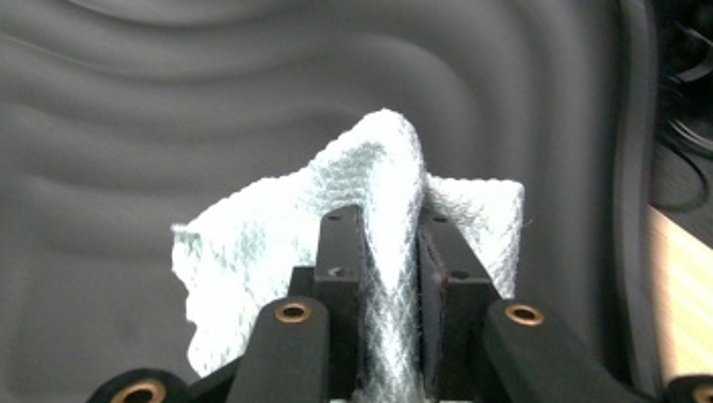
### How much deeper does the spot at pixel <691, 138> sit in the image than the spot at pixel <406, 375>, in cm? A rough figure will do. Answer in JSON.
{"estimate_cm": 137}

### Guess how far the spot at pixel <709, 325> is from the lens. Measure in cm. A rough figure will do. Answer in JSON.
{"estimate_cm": 29}

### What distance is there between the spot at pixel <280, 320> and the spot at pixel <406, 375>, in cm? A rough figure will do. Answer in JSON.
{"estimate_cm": 3}

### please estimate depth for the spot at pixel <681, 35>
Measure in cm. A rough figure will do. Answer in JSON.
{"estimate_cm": 131}

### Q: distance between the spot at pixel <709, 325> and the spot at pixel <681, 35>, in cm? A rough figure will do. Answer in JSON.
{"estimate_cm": 137}

